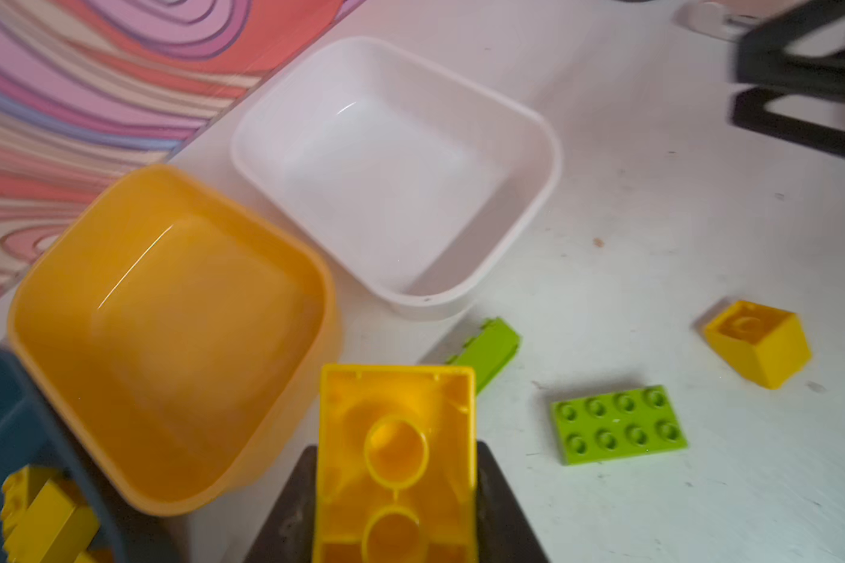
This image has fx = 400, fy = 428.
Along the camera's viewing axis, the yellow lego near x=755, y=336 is 22.8 centimetres out.
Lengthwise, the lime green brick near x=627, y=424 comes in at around 6.5 centimetres.
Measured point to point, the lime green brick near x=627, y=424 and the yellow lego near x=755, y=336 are 8.7 centimetres apart.
